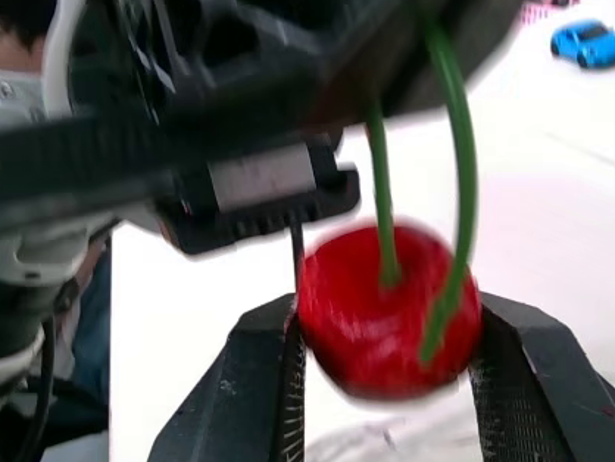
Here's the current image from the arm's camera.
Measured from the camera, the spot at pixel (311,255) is 8.5cm away.
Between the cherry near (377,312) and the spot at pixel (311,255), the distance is 1.5cm.
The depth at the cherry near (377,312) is 7.6cm.
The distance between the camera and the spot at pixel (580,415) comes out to 5.9cm.
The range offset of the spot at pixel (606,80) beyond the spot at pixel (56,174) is 41.2cm.
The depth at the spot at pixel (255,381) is 6.6cm.
